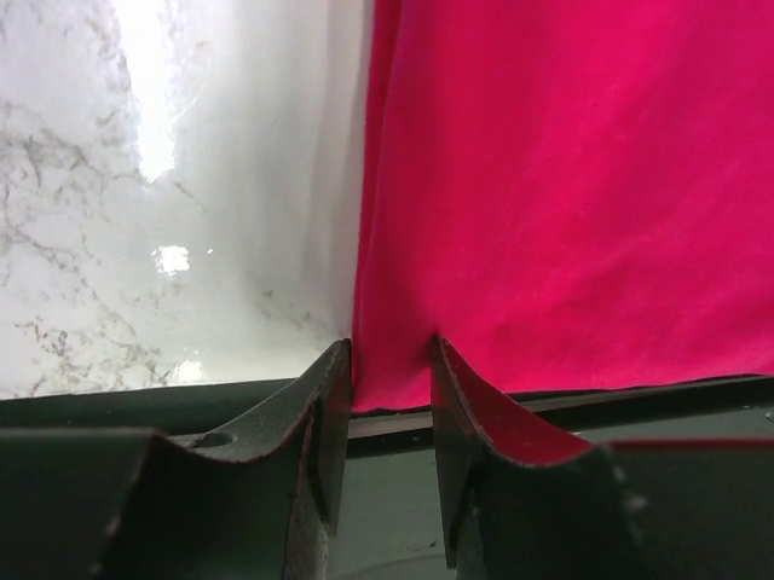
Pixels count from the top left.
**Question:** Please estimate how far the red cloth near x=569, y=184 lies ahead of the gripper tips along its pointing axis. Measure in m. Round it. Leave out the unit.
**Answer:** 0.03

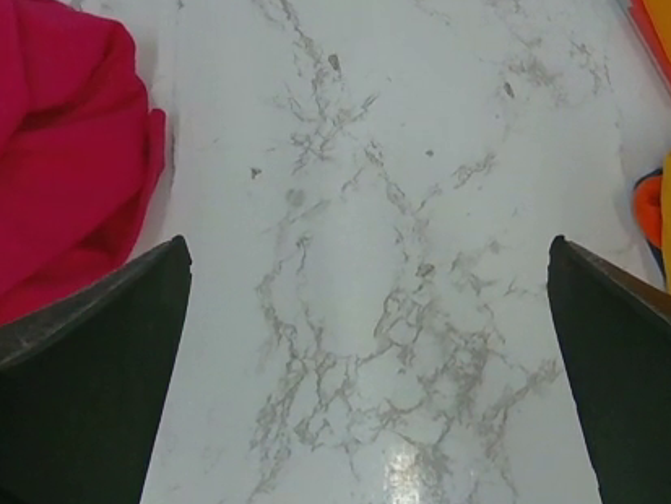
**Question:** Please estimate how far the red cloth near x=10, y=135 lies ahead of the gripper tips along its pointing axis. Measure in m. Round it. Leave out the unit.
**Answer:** 0.16

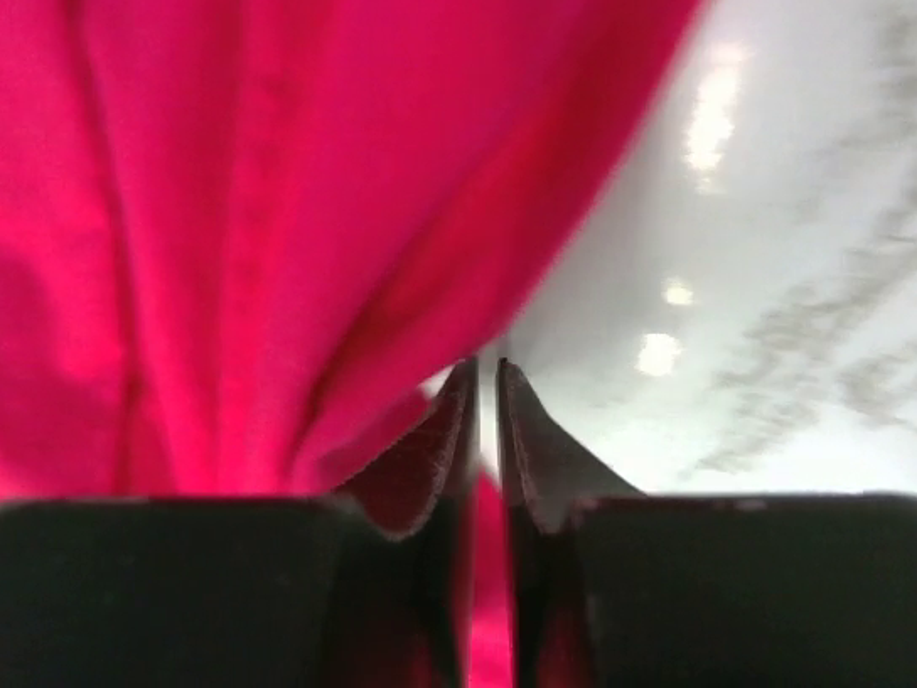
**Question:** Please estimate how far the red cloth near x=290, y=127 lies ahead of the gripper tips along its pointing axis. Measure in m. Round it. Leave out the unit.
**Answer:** 0.03

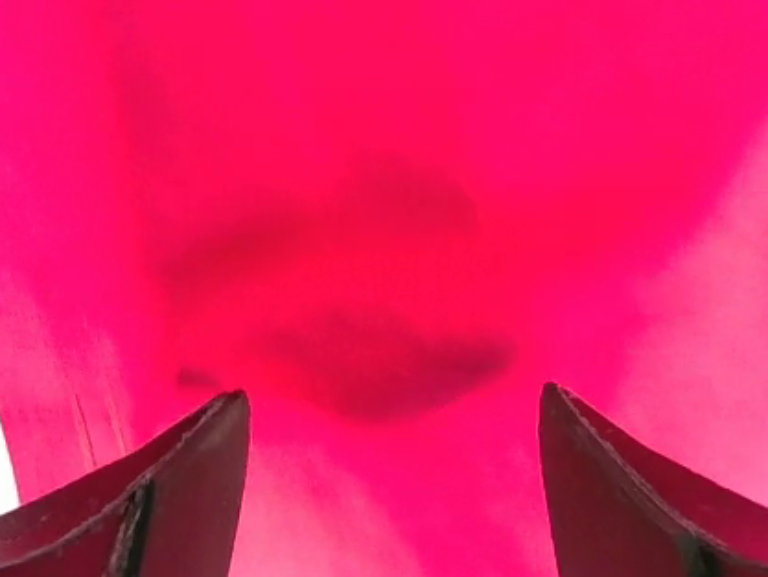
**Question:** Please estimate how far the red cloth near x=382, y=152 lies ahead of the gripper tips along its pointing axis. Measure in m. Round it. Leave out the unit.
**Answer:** 0.03

